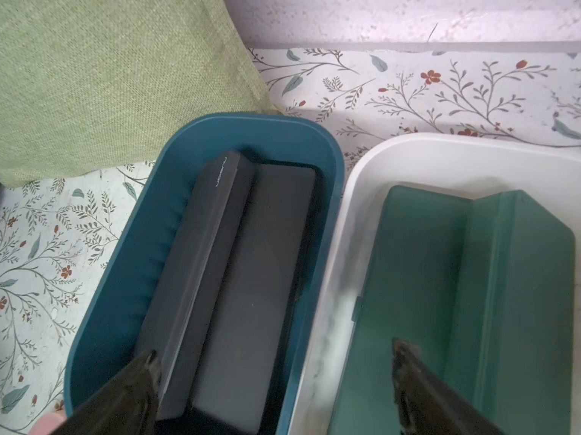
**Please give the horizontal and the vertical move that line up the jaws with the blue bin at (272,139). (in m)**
left: 0.005, then up: 0.048

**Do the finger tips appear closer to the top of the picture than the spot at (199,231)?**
no

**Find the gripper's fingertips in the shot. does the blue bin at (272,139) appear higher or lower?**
higher

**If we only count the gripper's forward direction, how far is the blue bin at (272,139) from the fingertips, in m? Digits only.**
0.172

